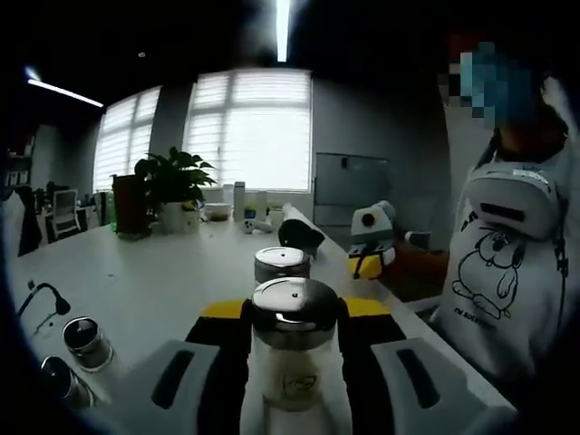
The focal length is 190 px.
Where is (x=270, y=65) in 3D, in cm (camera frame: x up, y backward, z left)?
(215.0, -209.3, 36.6)

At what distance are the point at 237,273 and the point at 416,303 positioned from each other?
1.500 ft

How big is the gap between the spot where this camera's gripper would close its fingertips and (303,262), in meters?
0.045

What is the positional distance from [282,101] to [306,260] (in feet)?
8.520

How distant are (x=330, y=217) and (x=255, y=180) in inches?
41.17

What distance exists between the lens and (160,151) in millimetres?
2152

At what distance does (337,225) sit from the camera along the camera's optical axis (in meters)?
2.275

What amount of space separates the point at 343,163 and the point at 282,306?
89.02 inches

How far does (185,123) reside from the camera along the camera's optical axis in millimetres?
2123

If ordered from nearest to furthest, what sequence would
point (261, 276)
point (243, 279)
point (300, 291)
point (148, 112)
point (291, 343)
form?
1. point (291, 343)
2. point (300, 291)
3. point (261, 276)
4. point (243, 279)
5. point (148, 112)

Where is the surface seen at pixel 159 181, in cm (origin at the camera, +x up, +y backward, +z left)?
(14.1, -64.2, 57.2)

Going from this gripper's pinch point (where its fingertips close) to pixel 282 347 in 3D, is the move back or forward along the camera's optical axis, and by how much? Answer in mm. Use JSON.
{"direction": "back", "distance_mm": 36}

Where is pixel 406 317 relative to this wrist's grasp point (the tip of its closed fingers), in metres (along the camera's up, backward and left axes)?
(-0.112, -0.108, -0.178)

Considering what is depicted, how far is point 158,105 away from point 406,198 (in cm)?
406.3

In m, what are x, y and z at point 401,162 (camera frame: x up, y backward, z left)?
(0.740, -2.309, -1.476)

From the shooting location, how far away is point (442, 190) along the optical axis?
2247 millimetres

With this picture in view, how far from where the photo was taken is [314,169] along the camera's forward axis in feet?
7.621

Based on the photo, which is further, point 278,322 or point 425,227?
point 425,227

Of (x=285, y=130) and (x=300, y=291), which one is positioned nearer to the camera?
(x=300, y=291)

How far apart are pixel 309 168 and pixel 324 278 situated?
2.116 m

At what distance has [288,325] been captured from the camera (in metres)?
0.087

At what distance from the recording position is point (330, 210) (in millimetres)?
2243

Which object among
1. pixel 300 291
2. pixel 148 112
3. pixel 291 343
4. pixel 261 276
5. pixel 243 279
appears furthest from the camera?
pixel 148 112

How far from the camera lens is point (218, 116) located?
2.207 m

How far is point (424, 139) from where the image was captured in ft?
7.392

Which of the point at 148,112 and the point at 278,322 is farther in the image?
the point at 148,112

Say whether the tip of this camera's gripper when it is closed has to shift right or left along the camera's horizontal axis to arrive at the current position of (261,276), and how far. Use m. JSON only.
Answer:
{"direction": "left", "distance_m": 0.029}
